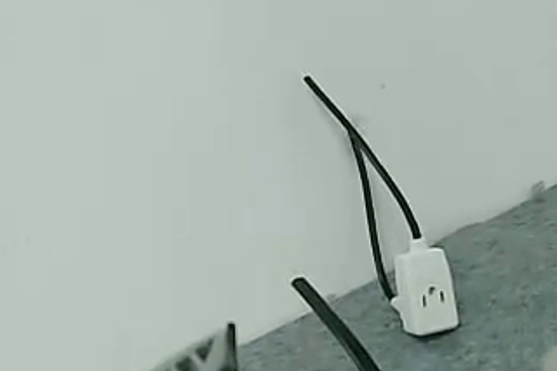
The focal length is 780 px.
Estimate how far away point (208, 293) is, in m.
0.53
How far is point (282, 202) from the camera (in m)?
0.54
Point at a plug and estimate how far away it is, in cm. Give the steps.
Pixel: (423, 302)
Opposite edges: (413, 241), (430, 334)
Apparent span = √((430 − 413)² + (334 − 241)²) = 95 px
True span ≈ 5.8 cm
Distance from the camera = focal length × true span / apparent span = 780 × 5.8 / 95 = 47.6 cm
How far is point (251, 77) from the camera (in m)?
0.51
